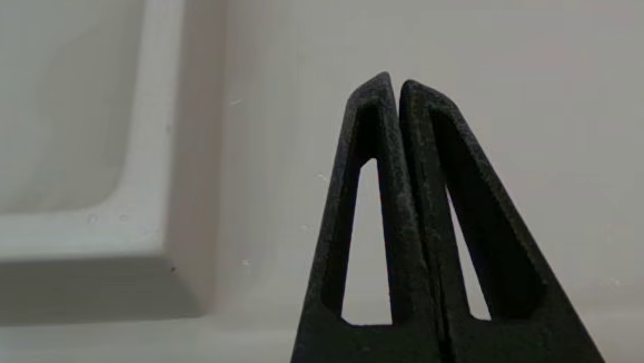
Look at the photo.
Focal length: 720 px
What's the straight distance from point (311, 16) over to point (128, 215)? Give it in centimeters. Somewhere around 13.1 cm.
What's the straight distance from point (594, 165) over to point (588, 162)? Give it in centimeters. Somewhere around 0.2 cm.
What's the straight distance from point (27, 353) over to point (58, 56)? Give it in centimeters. Somewhere around 14.1 cm.
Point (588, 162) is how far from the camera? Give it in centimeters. Somewhere near 26.2 cm.
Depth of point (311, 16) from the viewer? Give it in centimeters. Somewhere near 29.8 cm.
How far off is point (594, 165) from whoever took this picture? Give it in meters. Close to 0.262 m.
